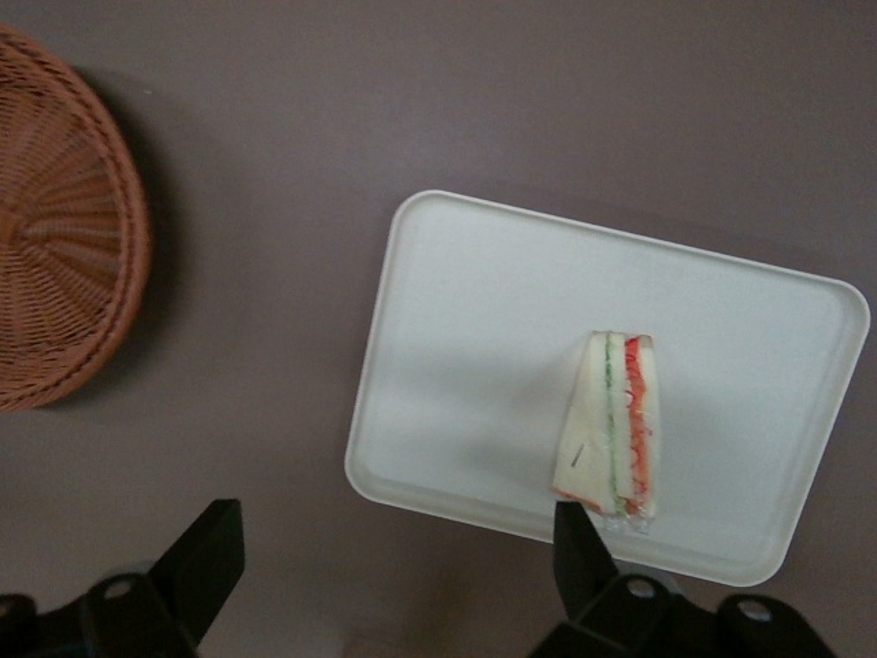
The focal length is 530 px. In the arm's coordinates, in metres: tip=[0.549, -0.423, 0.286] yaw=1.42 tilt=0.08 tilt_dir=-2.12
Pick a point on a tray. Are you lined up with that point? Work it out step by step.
Tray: at (495, 294)
Going straight down, the gripper lands at: (451, 353)
Error right in the picture ~ 0.036 m
Error up in the picture ~ 0.049 m
Picture right, in the arm's axes = (cos(yaw), sin(yaw)) = (cos(1.42), sin(1.42)) = (0.150, 0.989)
Picture up, in the arm's axes = (-sin(yaw), cos(yaw)) = (-0.989, 0.150)
Move = error right * picture right + error up * picture up = 0.036 * (0.150, 0.989) + 0.049 * (-0.989, 0.150) = (-0.043, 0.043) m
New position = tip + move = (0.549, -0.423) + (-0.043, 0.043) = (0.506, -0.380) m
Length of the move = sqrt((-0.043)**2 + 0.043**2) = 0.061 m
Lined up (within 0.02 m)? 0.061 >= 0.02, so no
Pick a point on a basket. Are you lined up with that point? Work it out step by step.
Basket: at (74, 225)
Going straight down, the gripper lands at: (451, 353)
Error right in the picture ~ -0.307 m
Error up in the picture ~ 0.107 m
Picture right, in the arm's axes = (cos(yaw), sin(yaw)) = (cos(1.42), sin(1.42)) = (0.150, 0.989)
Picture up, in the arm's axes = (-sin(yaw), cos(yaw)) = (-0.989, 0.150)
Move = error right * picture right + error up * picture up = -0.307 * (0.150, 0.989) + 0.107 * (-0.989, 0.150) = (-0.152, -0.288) m
New position = tip + move = (0.549, -0.423) + (-0.152, -0.288) = (0.397, -0.711) m
Length of the move = sqrt((-0.152)**2 + (-0.288)**2) = 0.326 m
Lined up (within 0.02 m)? 0.326 >= 0.02, so no
